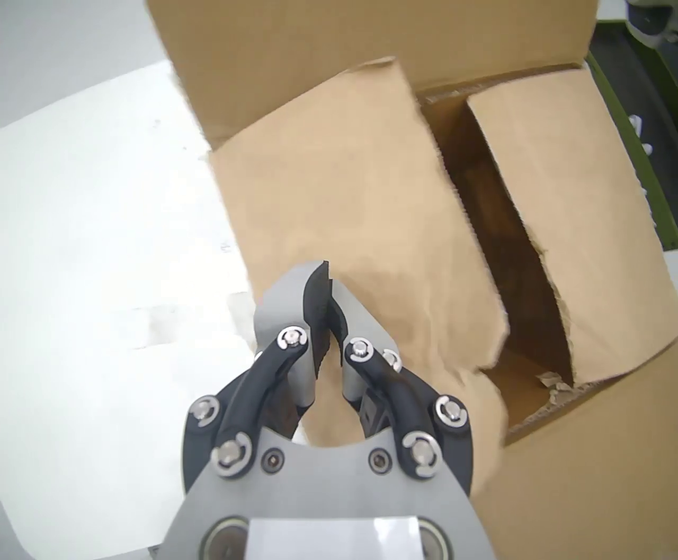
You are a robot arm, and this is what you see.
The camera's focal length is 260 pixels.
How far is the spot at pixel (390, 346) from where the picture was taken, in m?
Roughly 0.094 meters from the viewpoint.
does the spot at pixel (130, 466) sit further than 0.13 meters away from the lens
Yep.
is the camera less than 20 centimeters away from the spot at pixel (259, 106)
Yep.
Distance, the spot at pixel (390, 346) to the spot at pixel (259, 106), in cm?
Best guess: 15.6 centimeters.
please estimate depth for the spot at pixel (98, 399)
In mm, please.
Close to 283 millimeters.
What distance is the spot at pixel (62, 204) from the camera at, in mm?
About 298 millimeters from the camera.
